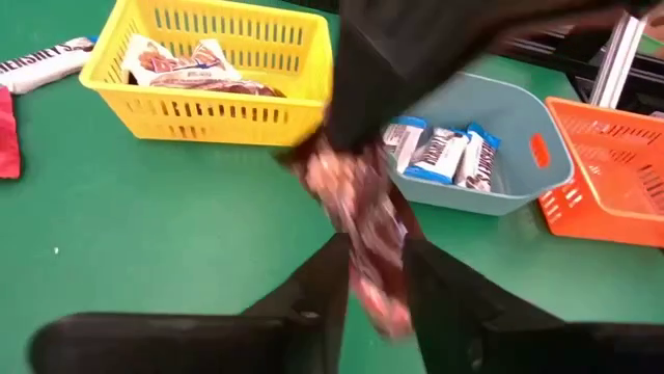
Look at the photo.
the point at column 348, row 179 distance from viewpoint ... 112 mm
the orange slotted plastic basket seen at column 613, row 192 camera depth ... 310 mm
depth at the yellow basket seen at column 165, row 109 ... 212 mm
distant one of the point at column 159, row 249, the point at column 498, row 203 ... the point at column 498, row 203
